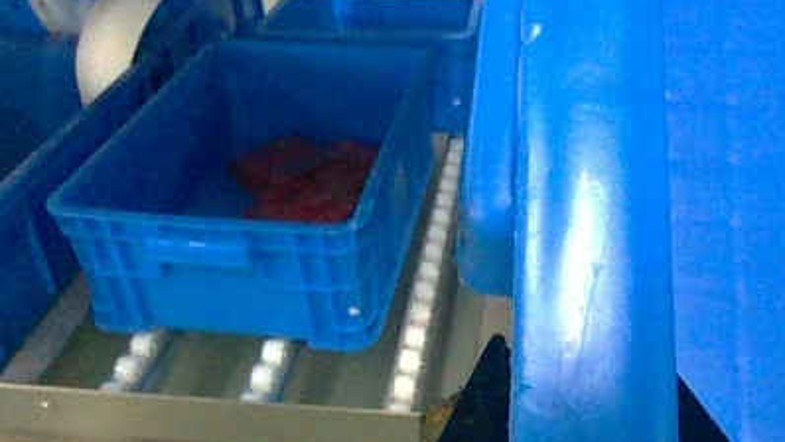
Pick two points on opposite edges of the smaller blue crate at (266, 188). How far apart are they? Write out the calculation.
Actual size ≈ 39.8 cm
Edge pixels: (78, 172), (420, 202)
Apparent size = √((420 − 78)² + (202 − 172)²) = 343 px
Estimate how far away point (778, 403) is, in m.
0.22
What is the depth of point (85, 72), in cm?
107.6
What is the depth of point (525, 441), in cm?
6.7
